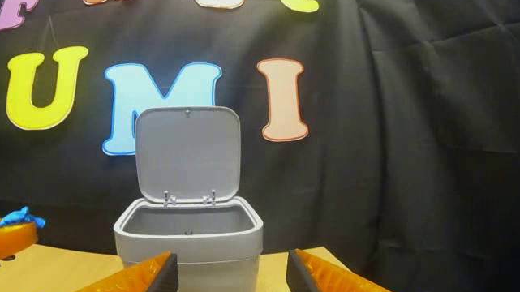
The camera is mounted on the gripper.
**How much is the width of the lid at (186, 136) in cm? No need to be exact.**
20 centimeters

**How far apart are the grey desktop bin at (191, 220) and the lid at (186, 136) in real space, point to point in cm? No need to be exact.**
18 centimeters

